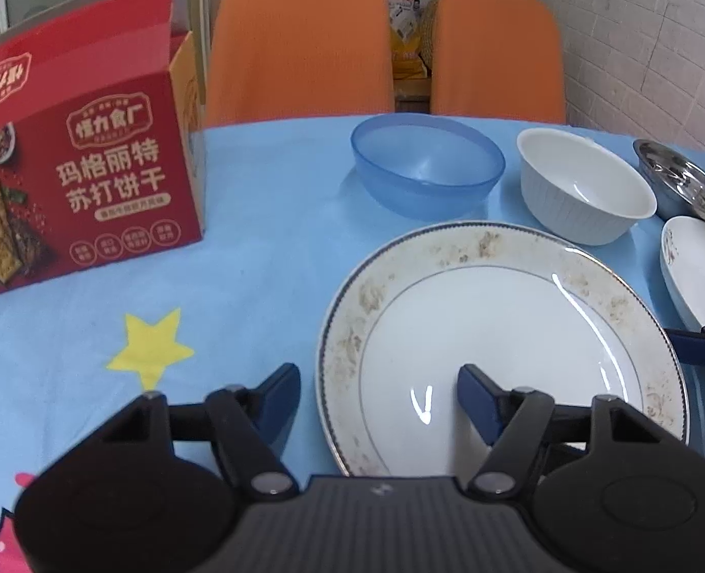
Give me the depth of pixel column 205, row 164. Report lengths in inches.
Estimated at 10.7 inches.
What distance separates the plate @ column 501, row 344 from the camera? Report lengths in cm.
17.8 centimetres.
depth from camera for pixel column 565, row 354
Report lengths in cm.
Close to 17.2 centimetres.
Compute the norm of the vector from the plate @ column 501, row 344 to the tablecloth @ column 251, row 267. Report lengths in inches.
It's about 5.5 inches.
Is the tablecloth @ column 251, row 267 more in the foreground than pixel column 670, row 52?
yes
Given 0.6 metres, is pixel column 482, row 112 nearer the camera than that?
no
